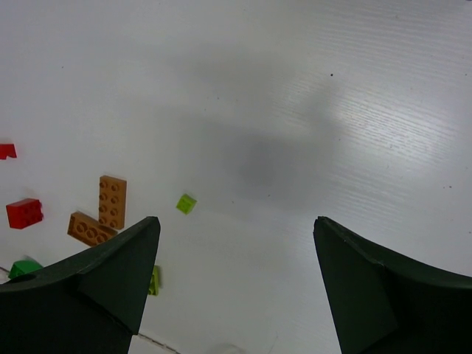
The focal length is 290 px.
gripper pushed 200 mm where it points... still short of the orange-brown brick seen at (x=112, y=203)? Answer in JSON. -> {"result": false}
gripper pushed 63 mm where it points... still short of the smaller green brick seen at (x=186, y=204)? Answer in JSON. -> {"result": true}
Could you tell me how far to the left or right the smaller green brick seen at (x=186, y=204) is from the fingers? I need it in millimetres. Answer in JSON. Count right as positive. -> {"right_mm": -58}
How far laterally do the gripper fingers have to travel to be aligned with the orange-brown brick seen at (x=112, y=203)? I need it in millimetres. Answer in JSON. Positive means right. -> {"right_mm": -151}
